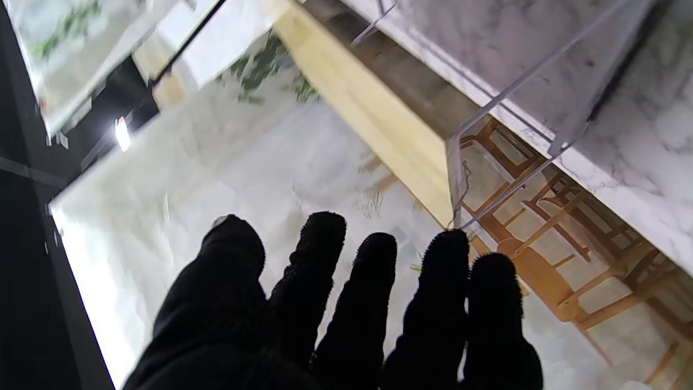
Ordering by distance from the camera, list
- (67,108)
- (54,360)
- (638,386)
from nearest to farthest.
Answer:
(638,386)
(67,108)
(54,360)

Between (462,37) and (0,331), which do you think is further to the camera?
(0,331)

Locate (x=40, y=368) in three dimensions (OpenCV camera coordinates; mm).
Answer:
(-2020, 1141, 1938)

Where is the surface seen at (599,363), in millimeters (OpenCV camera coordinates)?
(439, 293, 573)

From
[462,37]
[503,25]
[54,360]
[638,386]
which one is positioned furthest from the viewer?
[54,360]

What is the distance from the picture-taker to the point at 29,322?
2068 millimetres

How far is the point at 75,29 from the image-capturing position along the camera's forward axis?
1494 millimetres

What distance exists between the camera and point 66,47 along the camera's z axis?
148.0 cm

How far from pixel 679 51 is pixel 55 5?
237.3 cm

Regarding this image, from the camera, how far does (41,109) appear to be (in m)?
1.398

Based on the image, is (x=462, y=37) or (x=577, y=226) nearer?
(x=462, y=37)

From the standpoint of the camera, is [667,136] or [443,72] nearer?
[667,136]

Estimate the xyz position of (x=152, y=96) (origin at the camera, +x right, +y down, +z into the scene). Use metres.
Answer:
(-0.668, -0.339, 1.084)

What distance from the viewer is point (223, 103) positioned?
3.236 ft

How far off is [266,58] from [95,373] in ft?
7.347

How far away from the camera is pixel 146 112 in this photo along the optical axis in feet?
3.540

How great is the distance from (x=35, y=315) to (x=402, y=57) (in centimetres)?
290.0

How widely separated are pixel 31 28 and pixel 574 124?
7.875 feet

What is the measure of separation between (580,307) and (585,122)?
398mm

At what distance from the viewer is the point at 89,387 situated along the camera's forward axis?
186.7cm

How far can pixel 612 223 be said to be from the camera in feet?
2.021

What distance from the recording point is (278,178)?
821mm

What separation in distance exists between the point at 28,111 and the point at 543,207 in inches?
160.48
